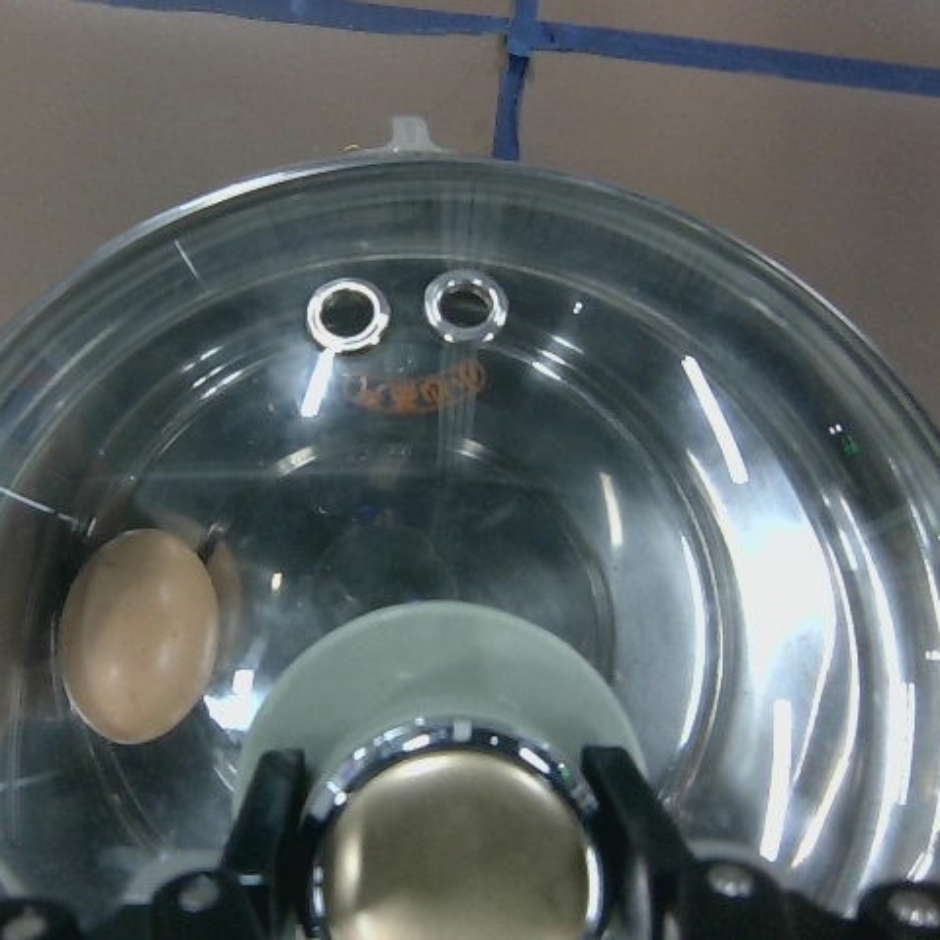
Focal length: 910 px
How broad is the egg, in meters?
0.043 m.

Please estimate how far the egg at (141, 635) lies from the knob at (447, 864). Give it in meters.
0.139 m.

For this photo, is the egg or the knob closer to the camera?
The knob.

